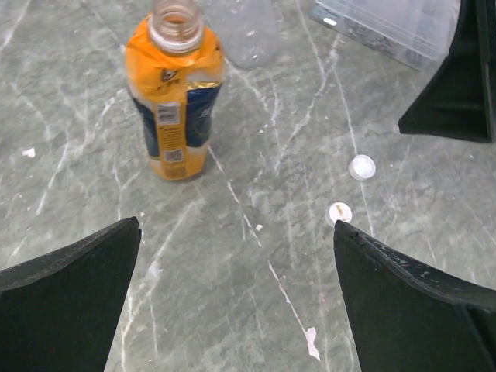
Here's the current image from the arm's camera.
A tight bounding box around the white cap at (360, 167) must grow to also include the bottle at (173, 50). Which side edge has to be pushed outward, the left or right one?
Left.

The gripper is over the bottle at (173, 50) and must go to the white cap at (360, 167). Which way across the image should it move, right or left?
Right.

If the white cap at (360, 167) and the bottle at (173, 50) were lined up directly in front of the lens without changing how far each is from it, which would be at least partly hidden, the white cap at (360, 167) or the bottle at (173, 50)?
The white cap.

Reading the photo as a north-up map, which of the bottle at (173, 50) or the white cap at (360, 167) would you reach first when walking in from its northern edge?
The bottle.

